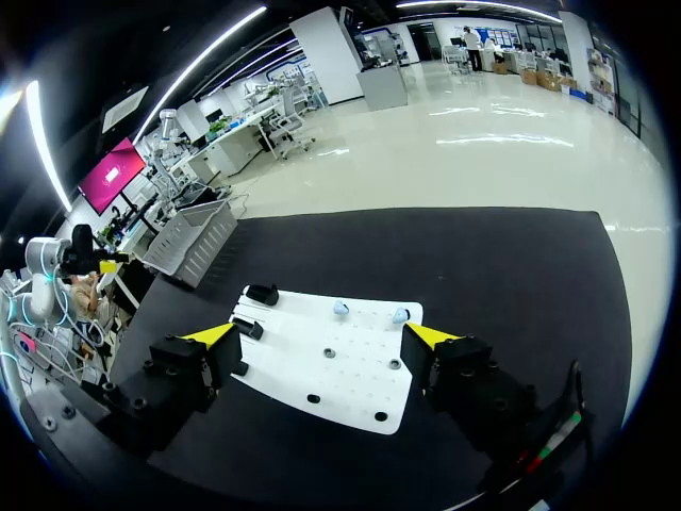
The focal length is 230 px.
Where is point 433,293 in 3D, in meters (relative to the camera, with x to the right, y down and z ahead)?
(0.131, 0.055, 0.255)

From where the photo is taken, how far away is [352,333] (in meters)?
0.26

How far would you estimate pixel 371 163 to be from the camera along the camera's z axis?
2.13 metres

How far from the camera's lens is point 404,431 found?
0.531ft

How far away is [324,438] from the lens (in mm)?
184

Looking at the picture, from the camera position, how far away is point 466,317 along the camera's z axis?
0.22 m

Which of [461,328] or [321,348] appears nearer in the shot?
[461,328]

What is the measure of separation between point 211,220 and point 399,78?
391.8cm

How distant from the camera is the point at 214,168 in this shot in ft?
13.61

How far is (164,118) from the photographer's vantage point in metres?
1.82

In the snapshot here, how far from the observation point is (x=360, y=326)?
0.865 ft

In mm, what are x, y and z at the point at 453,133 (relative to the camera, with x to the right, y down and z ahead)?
(1387, -1271, 1965)

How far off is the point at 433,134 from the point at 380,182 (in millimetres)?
1052

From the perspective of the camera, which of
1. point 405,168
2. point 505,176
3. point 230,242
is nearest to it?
point 230,242

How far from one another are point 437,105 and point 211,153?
3997 millimetres

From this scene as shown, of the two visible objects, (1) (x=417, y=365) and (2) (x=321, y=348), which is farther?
(2) (x=321, y=348)

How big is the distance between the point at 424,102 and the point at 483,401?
4.12m

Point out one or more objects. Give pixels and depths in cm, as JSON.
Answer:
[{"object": "board", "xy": [352, 367], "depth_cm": 23.1}]
